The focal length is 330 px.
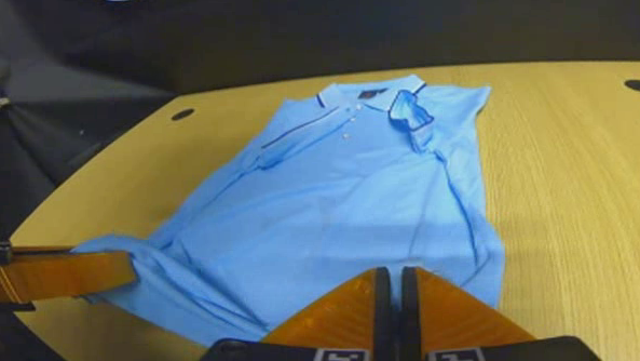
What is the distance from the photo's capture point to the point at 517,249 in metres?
0.221

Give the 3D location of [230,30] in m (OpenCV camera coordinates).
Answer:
(-0.202, -0.335, 0.584)

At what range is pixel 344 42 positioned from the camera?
565 millimetres

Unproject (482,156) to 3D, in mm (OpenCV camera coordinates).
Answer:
(180, -29, 333)

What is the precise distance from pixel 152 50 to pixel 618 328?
955 millimetres

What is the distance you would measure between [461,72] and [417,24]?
129 millimetres

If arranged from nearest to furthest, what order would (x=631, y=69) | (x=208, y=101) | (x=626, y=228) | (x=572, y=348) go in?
(x=572, y=348), (x=626, y=228), (x=631, y=69), (x=208, y=101)

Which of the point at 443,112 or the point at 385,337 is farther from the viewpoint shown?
the point at 443,112

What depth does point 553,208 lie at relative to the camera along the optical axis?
0.783 ft

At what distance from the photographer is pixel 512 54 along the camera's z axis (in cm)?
48.0

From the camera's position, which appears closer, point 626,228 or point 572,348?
point 572,348

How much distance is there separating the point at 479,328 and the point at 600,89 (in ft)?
1.797

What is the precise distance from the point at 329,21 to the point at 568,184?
49.0 cm

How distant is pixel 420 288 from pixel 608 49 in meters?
0.640

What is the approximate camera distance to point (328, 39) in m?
0.566

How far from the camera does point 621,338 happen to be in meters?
0.112

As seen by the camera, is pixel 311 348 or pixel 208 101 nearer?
pixel 311 348

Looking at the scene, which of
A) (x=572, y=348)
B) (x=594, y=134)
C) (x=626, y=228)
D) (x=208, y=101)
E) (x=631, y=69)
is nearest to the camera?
(x=572, y=348)

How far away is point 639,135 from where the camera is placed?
0.259m

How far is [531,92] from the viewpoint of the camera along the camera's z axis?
0.417 metres

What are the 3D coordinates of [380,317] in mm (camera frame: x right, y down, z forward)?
(18, 54, 102)

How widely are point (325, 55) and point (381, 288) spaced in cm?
57.7

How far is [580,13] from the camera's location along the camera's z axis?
344mm
